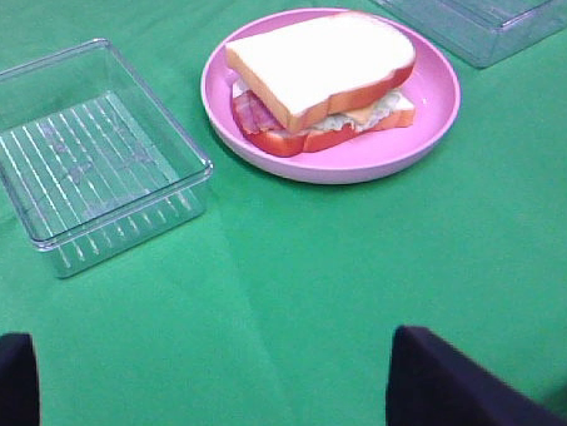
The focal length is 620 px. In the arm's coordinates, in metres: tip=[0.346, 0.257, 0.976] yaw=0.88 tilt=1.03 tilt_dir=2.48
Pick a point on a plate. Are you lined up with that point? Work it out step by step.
Plate: pixel (372, 155)
Going straight down, the gripper lands: below the picture
Error right in the picture ≈ 0.123 m
Error up in the picture ≈ 0.290 m
Picture right, in the arm's axes = (cos(yaw), sin(yaw)) = (cos(0.88), sin(0.88)) = (0.637, 0.771)
Picture up, in the arm's axes = (-sin(yaw), cos(yaw)) = (-0.771, 0.637)
Move = error right × picture right + error up × picture up = 0.123 × (0.637, 0.771) + 0.290 × (-0.771, 0.637) = (-0.145, 0.280) m
Goal = tip + move = (0.346, 0.257) + (-0.145, 0.280) = (0.201, 0.537) m
Distance to move = √((-0.145)² + 0.280²) = 0.315 m
Lined up (within 0.02 m)? 0.315 ≥ 0.02, so no
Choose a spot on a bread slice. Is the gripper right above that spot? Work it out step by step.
Bread slice: pixel (317, 68)
Going straight down, the gripper lands: below the picture
Error right in the picture ≈ 0.080 m
Error up in the picture ≈ 0.341 m
Picture right, in the arm's axes = (cos(yaw), sin(yaw)) = (cos(0.88), sin(0.88)) = (0.637, 0.771)
Picture up, in the arm's axes = (-sin(yaw), cos(yaw)) = (-0.771, 0.637)
Move = error right × picture right + error up × picture up = 0.080 × (0.637, 0.771) + 0.341 × (-0.771, 0.637) = (-0.212, 0.279) m
Goal = tip + move = (0.346, 0.257) + (-0.212, 0.279) = (0.134, 0.536) m
Distance to move = √((-0.212)² + 0.279²) = 0.350 m
Lined up (within 0.02 m)? 0.350 ≥ 0.02, so no
